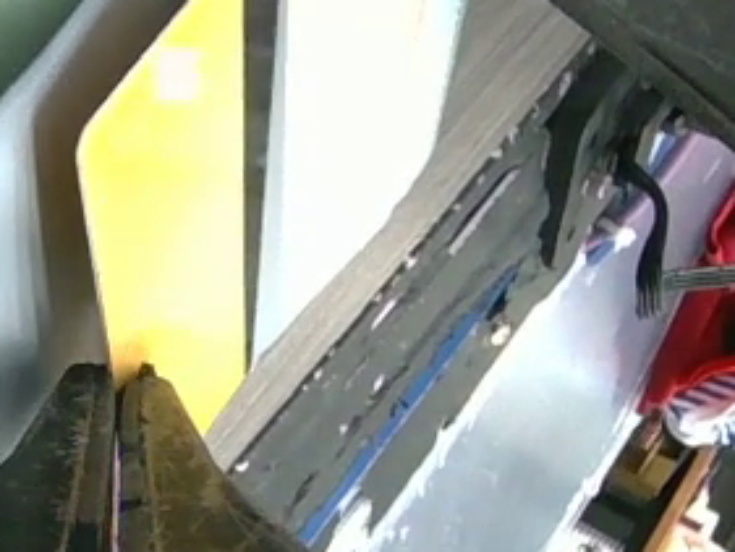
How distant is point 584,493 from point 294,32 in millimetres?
721

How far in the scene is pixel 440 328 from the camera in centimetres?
32.8

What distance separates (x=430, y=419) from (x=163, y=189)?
22.4cm

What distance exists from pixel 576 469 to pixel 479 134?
1.581 ft

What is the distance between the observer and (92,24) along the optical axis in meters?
0.12

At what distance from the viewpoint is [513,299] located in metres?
0.37

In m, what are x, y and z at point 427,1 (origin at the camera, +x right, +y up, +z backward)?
(0.010, 0.048, -0.204)

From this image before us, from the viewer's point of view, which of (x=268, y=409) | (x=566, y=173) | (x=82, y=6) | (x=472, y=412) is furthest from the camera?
(x=472, y=412)

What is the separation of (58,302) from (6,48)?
0.110ft

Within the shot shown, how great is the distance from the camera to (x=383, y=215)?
0.762 feet

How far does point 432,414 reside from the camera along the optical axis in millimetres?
354

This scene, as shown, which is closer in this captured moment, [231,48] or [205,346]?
[231,48]

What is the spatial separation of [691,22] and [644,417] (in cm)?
77.6

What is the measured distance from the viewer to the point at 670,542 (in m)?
3.05

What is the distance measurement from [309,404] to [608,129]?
150 mm

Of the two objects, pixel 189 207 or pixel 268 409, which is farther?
pixel 268 409

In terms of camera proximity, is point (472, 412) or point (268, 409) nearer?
point (268, 409)

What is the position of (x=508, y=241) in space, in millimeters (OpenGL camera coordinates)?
(40, 10, -353)

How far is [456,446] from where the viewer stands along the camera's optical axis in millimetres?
405

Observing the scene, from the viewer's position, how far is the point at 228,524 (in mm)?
91

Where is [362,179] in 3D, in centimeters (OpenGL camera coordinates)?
(-0.2, 1.8, -21.2)

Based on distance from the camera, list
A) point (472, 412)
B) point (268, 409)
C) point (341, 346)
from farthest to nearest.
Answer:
point (472, 412) → point (341, 346) → point (268, 409)

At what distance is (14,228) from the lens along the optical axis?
119 mm
